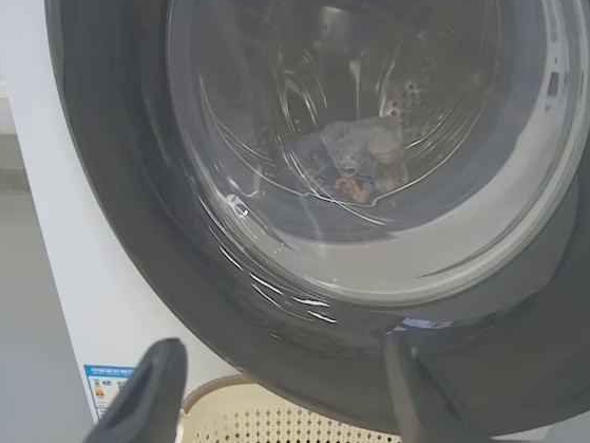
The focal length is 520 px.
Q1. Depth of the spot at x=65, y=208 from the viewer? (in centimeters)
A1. 48 centimeters

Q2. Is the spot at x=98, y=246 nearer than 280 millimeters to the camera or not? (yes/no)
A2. no

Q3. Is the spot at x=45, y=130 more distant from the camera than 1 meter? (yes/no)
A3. no

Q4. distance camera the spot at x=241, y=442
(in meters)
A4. 0.59 meters

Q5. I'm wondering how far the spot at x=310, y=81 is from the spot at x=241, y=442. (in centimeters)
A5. 41 centimeters

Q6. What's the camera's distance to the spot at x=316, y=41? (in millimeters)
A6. 456 millimeters

